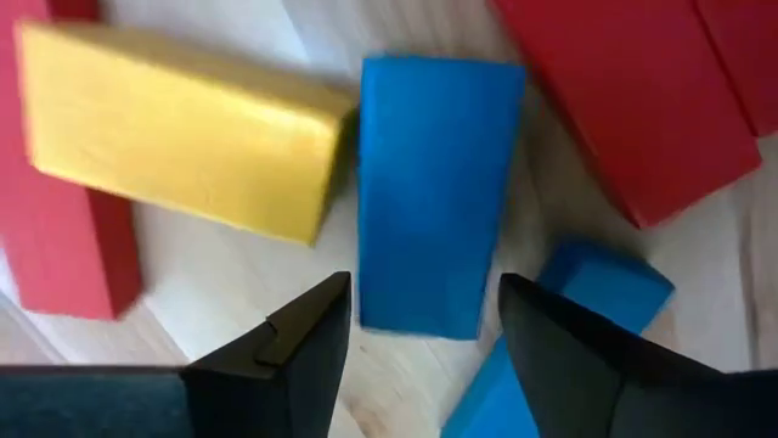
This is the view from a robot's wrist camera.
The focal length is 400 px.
Trimming the picture from its right side, which would disappear sooner: the red oblong block seen at (742, 20) or the blue block seen at (439, 121)?
(A) the red oblong block (B) the blue block
A
Reading the image from its right edge, does the red oblong block seen at (742, 20) come later than the blue block seen at (439, 121)?
(A) no (B) yes
A
If you scatter-plot the objects' pixel coordinates on matplotlib's default y-up axes without inverting them, which of the blue block seen at (439, 121) or the red oblong block seen at (742, 20) is plotted higher?
(A) the red oblong block (B) the blue block
B
